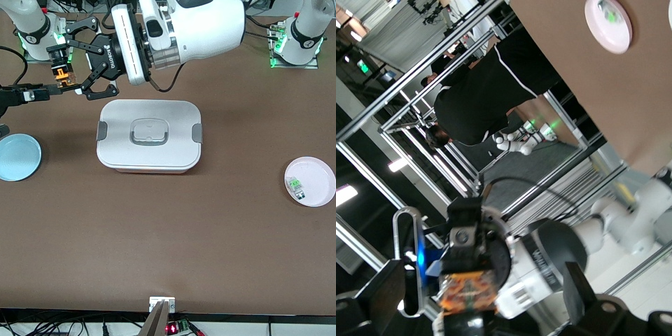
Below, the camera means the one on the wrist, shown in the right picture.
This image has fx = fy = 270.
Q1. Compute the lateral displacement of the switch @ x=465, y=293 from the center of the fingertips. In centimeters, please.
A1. I'd say 2.6 centimeters to the left.

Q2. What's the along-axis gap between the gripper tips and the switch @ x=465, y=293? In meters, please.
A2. It's 0.093 meters.

